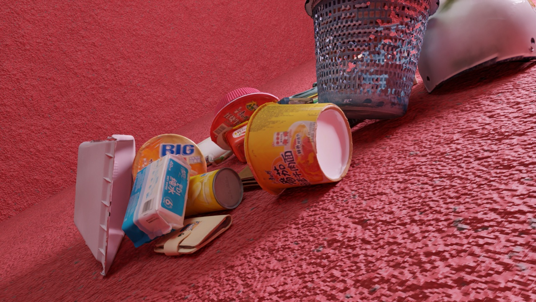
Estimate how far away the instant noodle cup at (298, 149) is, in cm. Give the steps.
Edges: (244, 148), (353, 148)
Actual span ≈ 15.9 cm
Span in pixels = 353 - 244 = 109 px
Focal length ≈ 380 px
Depth = focal length × actual span / span in pixels = 380 × 15.9 / 109 = 55.4 cm
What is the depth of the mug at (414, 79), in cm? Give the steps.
Edges: (358, 55), (416, 84)
Actual span ≈ 14.8 cm
Span in pixels = √((416 - 358)² + (84 - 55)²) = 65 px
Depth = focal length × actual span / span in pixels = 380 × 14.8 / 65 = 86.5 cm
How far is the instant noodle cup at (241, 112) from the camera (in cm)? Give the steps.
Edges: (269, 93), (218, 146)
Actual span ≈ 18.2 cm
Span in pixels = √((269 - 218)² + (146 - 93)²) = 74 px
Depth = focal length × actual span / span in pixels = 380 × 18.2 / 74 = 93.5 cm
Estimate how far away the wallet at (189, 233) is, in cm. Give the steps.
Edges: (166, 255), (228, 214)
Actual span ≈ 11.1 cm
Span in pixels = √((228 - 166)² + (255 - 214)²) = 74 px
Depth = focal length × actual span / span in pixels = 380 × 11.1 / 74 = 57.0 cm
